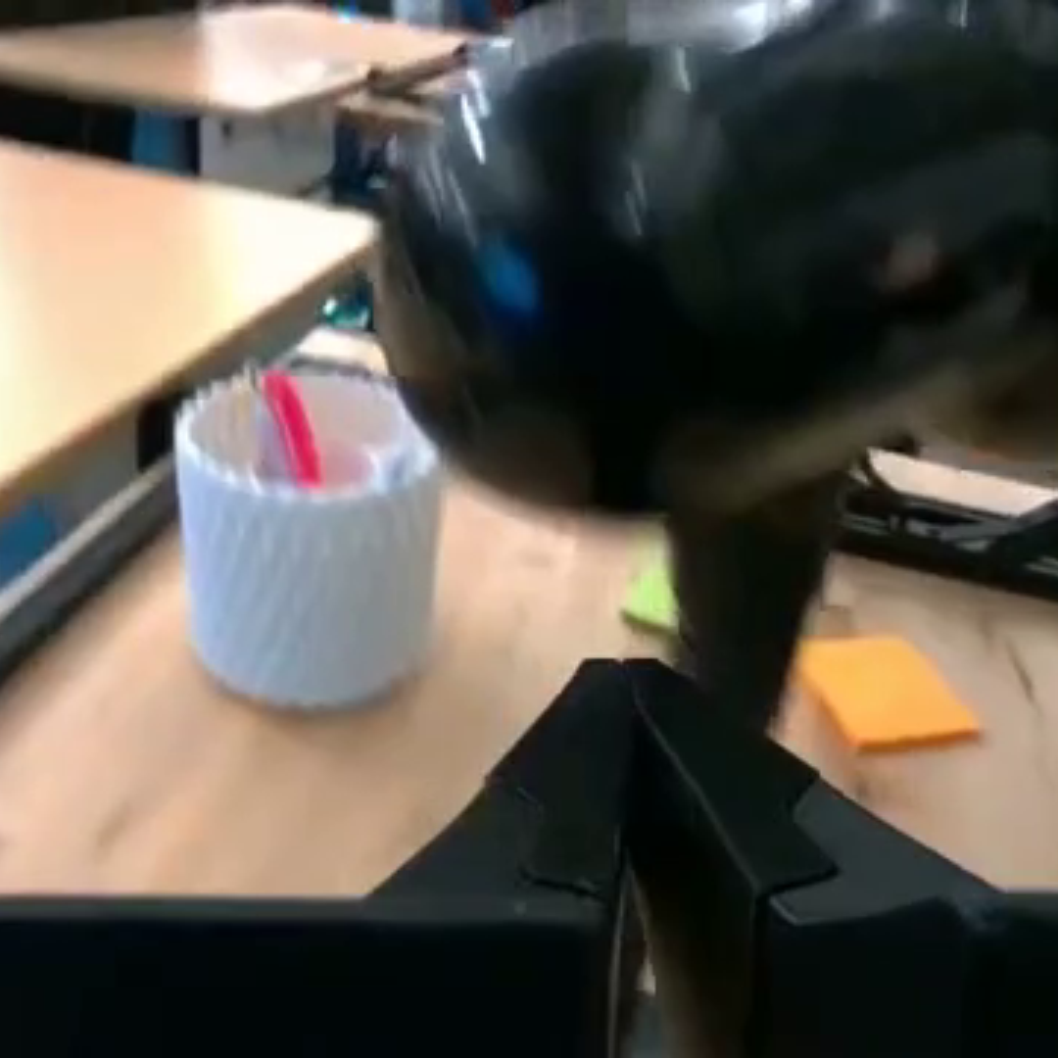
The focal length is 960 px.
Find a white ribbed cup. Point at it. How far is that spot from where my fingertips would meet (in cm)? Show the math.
Where the fingertips would meet: at (632, 703), depth ≈ 11.0 cm
White ribbed cup: at (307, 556), depth ≈ 38.0 cm
Forward = object depth − fingertip depth = 38.0 − 11.0 = 27.0 cm
Right of the fingertips ≈ -10.4 cm
Down from the fingertips ≈ -1.1 cm
Straight-line distance = √(forward² + right² + down²) = √(27.0² + (-10.4)² + (-1.1)²) = 29.0 cm
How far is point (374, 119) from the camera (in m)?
1.867
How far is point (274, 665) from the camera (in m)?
0.413
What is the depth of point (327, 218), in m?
1.135
